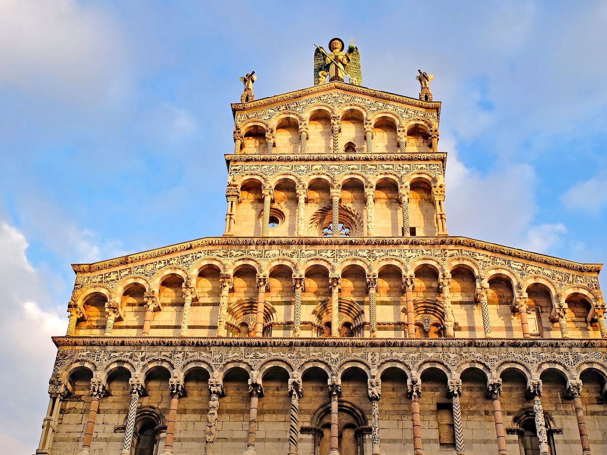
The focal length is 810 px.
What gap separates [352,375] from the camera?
873 inches

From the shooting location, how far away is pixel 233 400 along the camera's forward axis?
22083mm

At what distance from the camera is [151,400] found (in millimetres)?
22325

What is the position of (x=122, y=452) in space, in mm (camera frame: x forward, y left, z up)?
(20974, 4685, -5829)

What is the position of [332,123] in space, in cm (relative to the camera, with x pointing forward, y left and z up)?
(2881, -105, 370)

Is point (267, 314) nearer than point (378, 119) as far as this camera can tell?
Yes

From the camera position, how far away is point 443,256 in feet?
79.0

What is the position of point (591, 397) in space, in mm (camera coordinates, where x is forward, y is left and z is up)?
(21760, -7804, -4598)

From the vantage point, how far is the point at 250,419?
21261mm

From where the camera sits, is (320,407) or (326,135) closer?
(320,407)

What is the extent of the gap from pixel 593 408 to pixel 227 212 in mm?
12544

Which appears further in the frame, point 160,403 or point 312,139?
point 312,139

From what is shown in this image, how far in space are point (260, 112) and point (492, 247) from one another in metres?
10.2

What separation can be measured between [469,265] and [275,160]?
7758 millimetres

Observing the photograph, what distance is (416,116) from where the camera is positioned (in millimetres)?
29059

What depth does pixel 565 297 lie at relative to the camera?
909 inches

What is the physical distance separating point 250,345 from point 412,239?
5.96 meters

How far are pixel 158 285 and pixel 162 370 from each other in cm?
280

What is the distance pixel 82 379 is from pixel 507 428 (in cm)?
1173

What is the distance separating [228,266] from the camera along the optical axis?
24.2m

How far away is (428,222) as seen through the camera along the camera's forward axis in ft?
86.5
